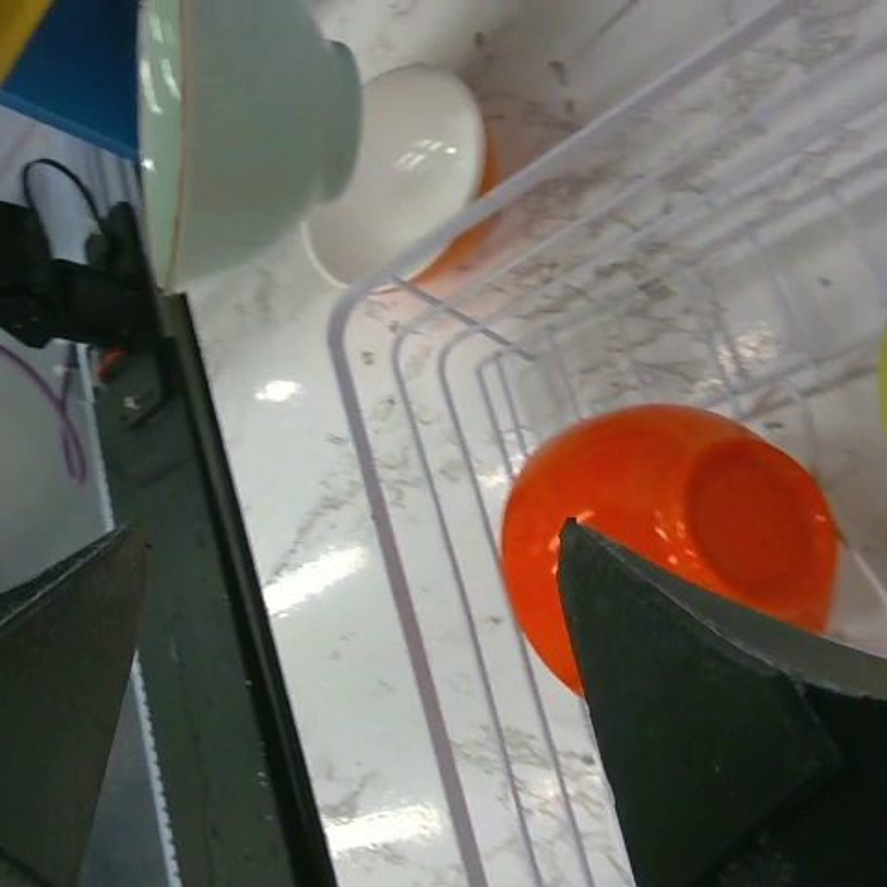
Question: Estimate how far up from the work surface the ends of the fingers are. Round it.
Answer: About 22 cm

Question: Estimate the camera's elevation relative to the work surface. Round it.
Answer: About 33 cm

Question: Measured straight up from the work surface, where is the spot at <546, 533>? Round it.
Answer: About 11 cm

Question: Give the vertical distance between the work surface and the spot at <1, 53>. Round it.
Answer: About 14 cm

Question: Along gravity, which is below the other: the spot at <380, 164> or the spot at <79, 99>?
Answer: The spot at <380, 164>

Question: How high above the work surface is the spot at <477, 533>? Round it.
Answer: About 0 cm

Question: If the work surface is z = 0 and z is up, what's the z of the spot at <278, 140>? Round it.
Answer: About 20 cm

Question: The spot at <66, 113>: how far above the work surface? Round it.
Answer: About 7 cm

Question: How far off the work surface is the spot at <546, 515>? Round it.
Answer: About 11 cm

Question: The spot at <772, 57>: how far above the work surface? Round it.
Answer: About 0 cm

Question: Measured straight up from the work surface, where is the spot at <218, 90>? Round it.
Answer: About 22 cm

